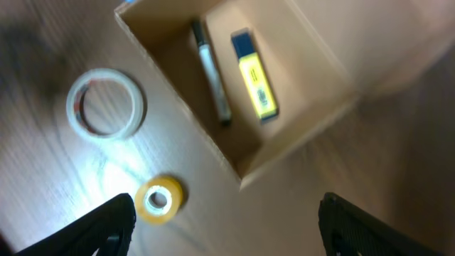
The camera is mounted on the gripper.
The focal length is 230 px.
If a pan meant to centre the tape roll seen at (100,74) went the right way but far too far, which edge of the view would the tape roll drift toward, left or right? right
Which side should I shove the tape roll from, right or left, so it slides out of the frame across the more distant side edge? left
